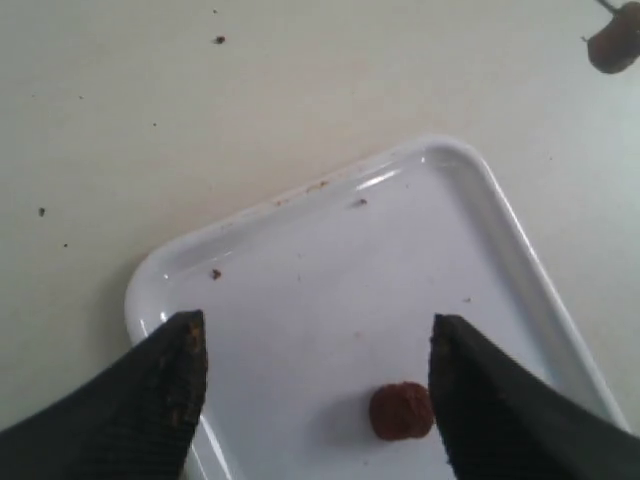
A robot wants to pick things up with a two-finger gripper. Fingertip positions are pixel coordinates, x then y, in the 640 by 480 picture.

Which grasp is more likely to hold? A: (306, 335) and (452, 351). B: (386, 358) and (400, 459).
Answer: B

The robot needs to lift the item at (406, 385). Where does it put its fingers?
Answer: [[345, 417], [438, 400]]

